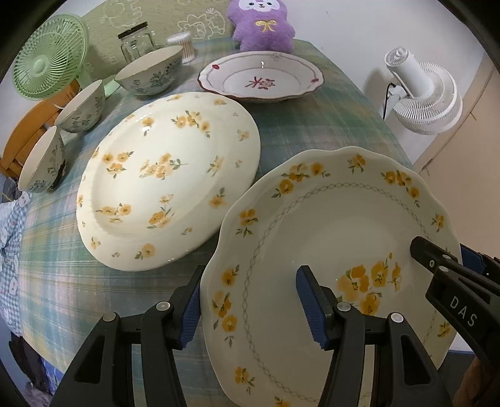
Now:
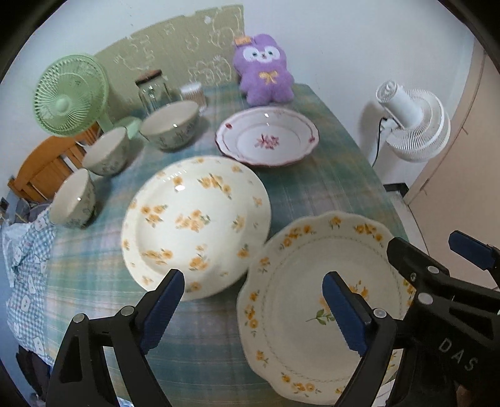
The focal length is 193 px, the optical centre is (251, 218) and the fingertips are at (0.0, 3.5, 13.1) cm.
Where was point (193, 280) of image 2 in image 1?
[147, 241]
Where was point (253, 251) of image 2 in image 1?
[232, 197]
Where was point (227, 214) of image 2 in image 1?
[202, 155]
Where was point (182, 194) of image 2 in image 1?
[152, 136]
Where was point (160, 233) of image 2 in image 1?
[121, 184]
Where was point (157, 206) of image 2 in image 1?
[121, 153]
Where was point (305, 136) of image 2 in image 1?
[307, 78]
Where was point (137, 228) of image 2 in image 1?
[95, 179]
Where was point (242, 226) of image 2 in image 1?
[220, 167]
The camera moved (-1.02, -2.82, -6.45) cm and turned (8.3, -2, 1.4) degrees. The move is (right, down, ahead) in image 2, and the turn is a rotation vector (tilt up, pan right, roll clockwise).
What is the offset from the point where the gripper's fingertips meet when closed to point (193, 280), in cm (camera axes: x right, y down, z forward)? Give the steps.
Match in image 1: (147, 241)
Lens distortion: too large to triangulate
Depth by eye ≈ 18.7 cm
Right of the camera ≈ -6.1 cm
Down from the camera ≈ 6.4 cm
Offset = (right, down, depth) - fingertips = (-6.1, 6.4, 18.7) - (0.0, 3.5, 13.1) = (-6.1, 2.9, 5.6) cm
Between the fingers? no
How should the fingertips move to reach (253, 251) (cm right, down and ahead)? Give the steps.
Match in image 1: (232, 197)
Lens distortion: small
With the camera's turn undone = (232, 197) rotated by (-8.3, 2, -1.4) degrees = (239, 225)
Shift in y = 225 - 251 = -26 px
Pixels from centre = 225 - 218 = 7 px
Depth = (focal length × move down - pixels from centre × move ahead) / shift = (193 × (-2.82) - 7 × (-6.45)) / (-26) = (-544.26 - (-45.15)) / (-26) = -499.11 / (-26) = 19.2 cm
Right of the camera = (x - centre x) × depth / focal length = (253 - 251) × 19.2 / 193 = 0.2 cm
Down from the camera = (y - centre y) × depth / focal length = (251 - 218) × 19.2 / 193 = 3.3 cm
Offset = (right, down, depth) - fingertips = (0.2, 3.3, 19.2) - (0.0, 3.5, 13.1) = (0.2, -0.2, 6.1) cm
Between the fingers? no
